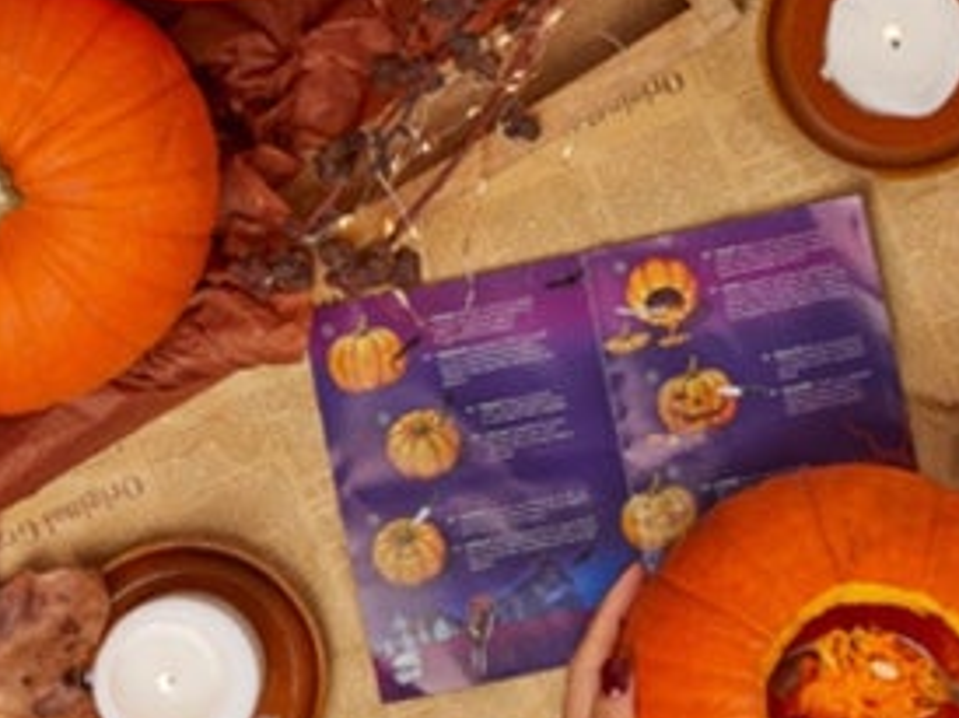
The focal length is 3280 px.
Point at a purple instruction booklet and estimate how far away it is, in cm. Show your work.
Position in the image: (586, 422)
Opposite edges: (348, 541), (880, 274)
Apparent size = sqrt((880 - 348)**2 + (541 - 274)**2) = 595 px
Real size ~ 29.9 cm
Depth = focal length * real size / apparent size = 3280 * 29.9 / 595 = 164.8 cm
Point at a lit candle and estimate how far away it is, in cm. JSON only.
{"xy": [176, 681], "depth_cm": 160.7}
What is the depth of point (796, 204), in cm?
164.6
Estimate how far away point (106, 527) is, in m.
1.652
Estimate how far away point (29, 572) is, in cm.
164.1
